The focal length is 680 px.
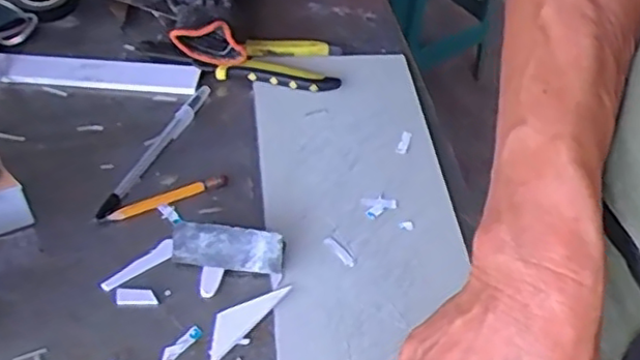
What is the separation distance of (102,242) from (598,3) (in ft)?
1.11

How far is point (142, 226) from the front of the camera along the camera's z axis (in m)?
0.48

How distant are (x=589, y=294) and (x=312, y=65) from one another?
366mm

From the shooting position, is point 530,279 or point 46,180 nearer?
point 530,279

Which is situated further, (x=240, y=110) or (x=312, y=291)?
(x=240, y=110)

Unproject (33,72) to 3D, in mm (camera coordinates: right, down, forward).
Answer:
(-235, -88, 557)

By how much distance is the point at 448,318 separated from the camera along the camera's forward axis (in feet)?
1.02

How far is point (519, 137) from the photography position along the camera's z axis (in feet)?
1.02

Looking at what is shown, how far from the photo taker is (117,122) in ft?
1.76

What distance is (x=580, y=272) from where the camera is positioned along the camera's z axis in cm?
28.0

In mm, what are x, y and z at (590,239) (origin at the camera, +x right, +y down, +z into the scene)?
(113, 25, 283)

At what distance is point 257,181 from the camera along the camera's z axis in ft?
1.66

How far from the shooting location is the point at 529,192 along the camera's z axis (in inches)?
11.70

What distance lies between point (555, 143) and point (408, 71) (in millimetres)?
314

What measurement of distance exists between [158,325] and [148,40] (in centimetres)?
27.7

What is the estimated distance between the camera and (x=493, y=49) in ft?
5.85

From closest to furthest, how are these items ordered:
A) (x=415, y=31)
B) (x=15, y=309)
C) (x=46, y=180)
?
1. (x=15, y=309)
2. (x=46, y=180)
3. (x=415, y=31)

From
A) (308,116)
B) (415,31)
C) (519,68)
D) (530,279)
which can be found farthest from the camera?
(415,31)

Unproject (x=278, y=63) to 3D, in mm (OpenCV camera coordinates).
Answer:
(-36, -100, 584)

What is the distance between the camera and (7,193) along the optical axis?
43.2 centimetres

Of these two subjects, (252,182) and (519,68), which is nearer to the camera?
(519,68)

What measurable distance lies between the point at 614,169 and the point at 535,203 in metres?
0.04

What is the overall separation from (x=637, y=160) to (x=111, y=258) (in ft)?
1.07
